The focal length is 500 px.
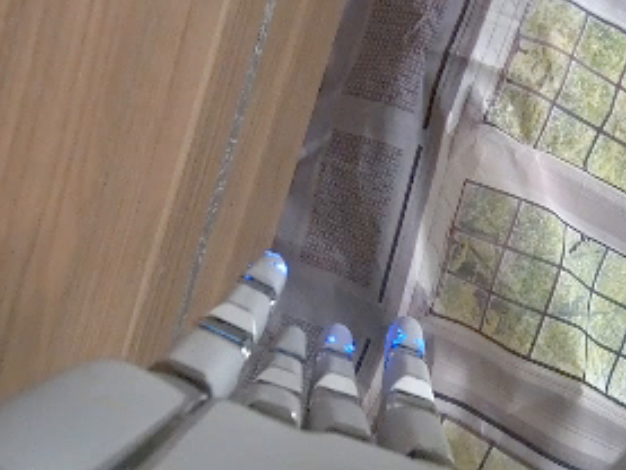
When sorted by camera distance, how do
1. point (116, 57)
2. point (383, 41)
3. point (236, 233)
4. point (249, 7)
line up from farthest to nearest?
1. point (383, 41)
2. point (236, 233)
3. point (249, 7)
4. point (116, 57)

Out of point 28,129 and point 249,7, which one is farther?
point 249,7

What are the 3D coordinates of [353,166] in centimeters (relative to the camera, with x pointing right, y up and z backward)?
(5.5, 7.7, -64.4)

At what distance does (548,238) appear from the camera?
55.9 centimetres

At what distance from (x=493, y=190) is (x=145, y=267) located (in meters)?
0.403

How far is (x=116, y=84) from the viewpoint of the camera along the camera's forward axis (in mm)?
260

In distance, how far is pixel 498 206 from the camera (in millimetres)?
576

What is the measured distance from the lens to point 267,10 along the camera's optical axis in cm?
42.4

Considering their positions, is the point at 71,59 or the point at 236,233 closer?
the point at 71,59

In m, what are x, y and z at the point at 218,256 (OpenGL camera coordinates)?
(-0.081, -0.020, -0.471)

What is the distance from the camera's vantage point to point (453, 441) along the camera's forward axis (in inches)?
23.69

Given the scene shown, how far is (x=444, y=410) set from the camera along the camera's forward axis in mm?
611

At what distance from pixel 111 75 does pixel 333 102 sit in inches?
17.11

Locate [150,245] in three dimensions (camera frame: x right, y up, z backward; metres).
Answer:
(-0.098, -0.008, -0.338)

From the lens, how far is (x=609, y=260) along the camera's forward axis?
22.62 inches

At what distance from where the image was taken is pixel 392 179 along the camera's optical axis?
628 millimetres

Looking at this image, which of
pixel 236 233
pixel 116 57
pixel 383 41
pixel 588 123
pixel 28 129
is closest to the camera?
pixel 28 129

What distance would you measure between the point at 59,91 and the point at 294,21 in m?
0.311

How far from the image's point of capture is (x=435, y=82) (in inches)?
24.08

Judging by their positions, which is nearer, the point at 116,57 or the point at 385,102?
the point at 116,57

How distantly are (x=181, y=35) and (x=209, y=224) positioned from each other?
15.2 cm

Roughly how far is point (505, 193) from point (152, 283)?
0.403 metres

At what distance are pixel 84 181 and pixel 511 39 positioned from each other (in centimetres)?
51.1
